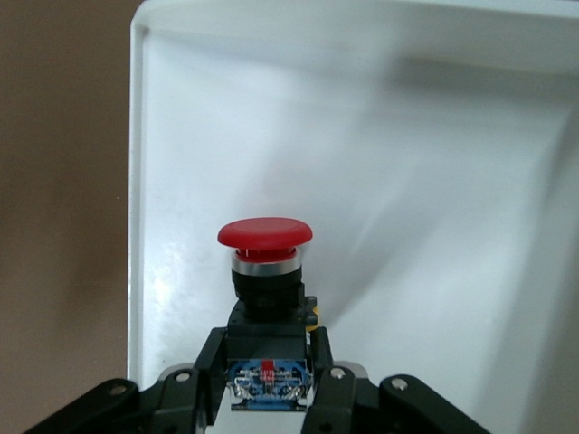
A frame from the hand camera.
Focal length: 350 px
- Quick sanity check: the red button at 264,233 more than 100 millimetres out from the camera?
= Yes.
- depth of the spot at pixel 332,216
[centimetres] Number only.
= 19
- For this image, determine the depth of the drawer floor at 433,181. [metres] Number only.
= 0.19
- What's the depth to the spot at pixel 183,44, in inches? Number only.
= 7
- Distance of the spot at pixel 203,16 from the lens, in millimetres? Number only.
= 161
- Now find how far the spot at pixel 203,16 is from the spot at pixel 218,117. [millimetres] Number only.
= 46
